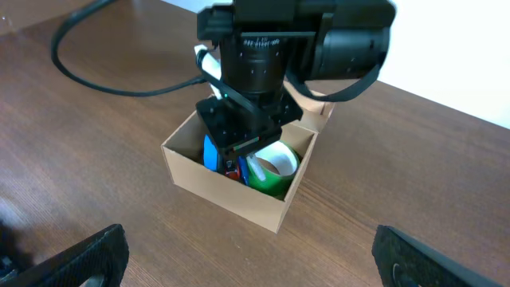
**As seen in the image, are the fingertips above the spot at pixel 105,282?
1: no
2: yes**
2: yes

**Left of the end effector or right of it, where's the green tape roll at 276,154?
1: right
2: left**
1: right

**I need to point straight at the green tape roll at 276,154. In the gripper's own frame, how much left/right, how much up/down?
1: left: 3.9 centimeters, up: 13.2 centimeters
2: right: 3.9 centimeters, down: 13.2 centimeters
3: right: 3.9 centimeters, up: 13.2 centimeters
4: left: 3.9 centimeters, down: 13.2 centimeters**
2: right: 3.9 centimeters, down: 13.2 centimeters

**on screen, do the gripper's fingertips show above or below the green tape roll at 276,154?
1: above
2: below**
2: below

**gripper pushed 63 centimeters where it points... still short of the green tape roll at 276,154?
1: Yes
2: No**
2: No

